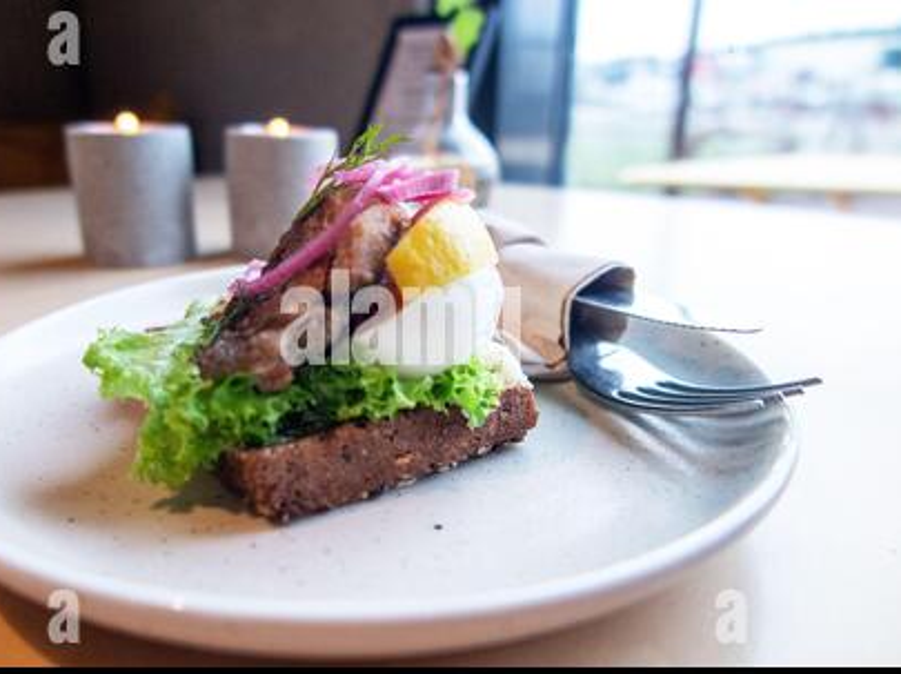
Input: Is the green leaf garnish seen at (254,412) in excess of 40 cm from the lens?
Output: No.
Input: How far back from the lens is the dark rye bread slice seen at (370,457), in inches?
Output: Looks like 10.5 in.
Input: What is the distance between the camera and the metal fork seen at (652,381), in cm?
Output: 30.6 cm, roughly.
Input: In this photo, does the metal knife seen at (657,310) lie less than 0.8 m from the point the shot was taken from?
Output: Yes.
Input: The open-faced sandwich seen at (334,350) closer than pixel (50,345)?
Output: Yes.
